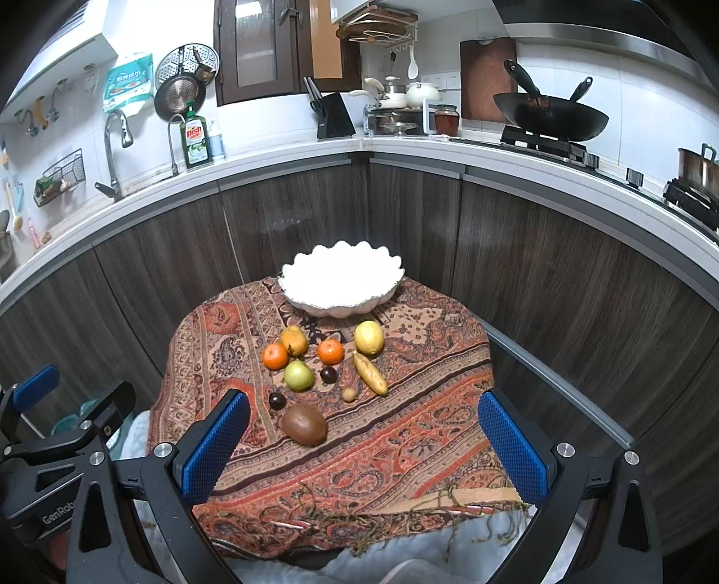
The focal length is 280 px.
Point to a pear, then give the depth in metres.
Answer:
(293, 339), 0.498 metres

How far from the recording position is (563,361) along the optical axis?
0.448 meters

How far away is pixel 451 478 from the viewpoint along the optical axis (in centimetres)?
27.9

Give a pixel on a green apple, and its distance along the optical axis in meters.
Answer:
[298, 375], 0.425 meters

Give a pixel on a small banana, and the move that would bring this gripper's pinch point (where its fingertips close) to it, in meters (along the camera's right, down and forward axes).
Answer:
[370, 373], offset (0.010, 0.067, 0.305)

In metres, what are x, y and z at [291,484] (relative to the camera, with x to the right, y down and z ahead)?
(-0.095, 0.233, 0.309)

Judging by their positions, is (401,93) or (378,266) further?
(401,93)

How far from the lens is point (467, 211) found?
54.2cm

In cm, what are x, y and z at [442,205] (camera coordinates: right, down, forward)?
(18.2, -24.0, 59.1)

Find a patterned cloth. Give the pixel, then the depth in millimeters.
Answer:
[404,440], 352 millimeters

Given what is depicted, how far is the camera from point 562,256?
1.269ft

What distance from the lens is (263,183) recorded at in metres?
0.663

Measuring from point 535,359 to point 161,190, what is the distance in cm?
96.3

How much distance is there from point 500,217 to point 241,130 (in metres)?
1.110

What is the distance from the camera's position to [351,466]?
0.331m

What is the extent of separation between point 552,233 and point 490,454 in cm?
37.0

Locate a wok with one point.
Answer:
(550, 117)

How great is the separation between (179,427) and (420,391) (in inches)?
15.93

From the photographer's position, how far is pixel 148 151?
2.485 ft

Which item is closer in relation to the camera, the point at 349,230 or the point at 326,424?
the point at 326,424

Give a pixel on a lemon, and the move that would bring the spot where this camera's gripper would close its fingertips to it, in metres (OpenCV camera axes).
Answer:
(369,337), offset (0.009, 0.013, 0.350)

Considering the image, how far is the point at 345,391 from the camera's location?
41.9 cm

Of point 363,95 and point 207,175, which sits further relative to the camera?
point 363,95
